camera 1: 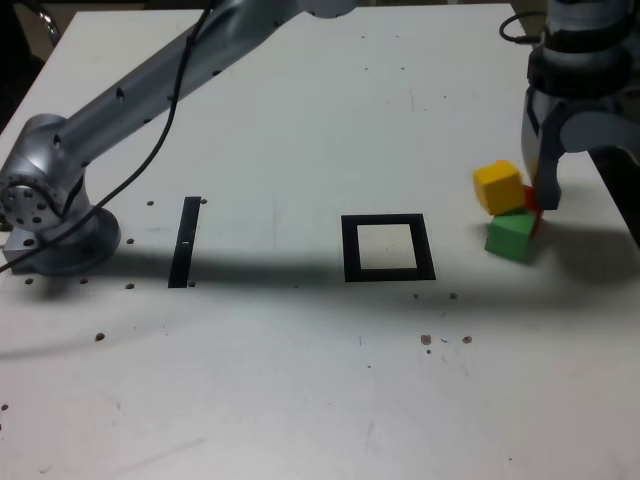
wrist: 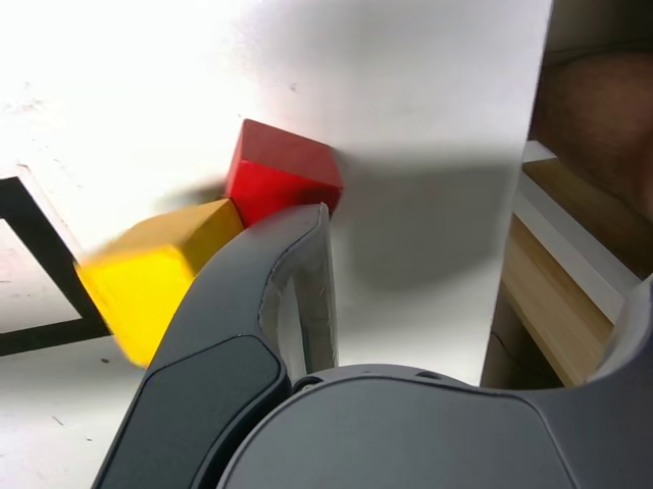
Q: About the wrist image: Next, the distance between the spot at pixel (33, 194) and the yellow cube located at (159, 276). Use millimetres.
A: roughly 109 millimeters
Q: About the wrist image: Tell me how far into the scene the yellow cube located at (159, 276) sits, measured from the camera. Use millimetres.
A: roughly 115 millimeters
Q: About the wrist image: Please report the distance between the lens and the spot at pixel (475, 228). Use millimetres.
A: roughly 221 millimeters
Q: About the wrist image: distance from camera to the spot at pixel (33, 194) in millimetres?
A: roughly 178 millimeters
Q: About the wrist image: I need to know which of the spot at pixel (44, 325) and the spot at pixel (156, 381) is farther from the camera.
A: the spot at pixel (44, 325)
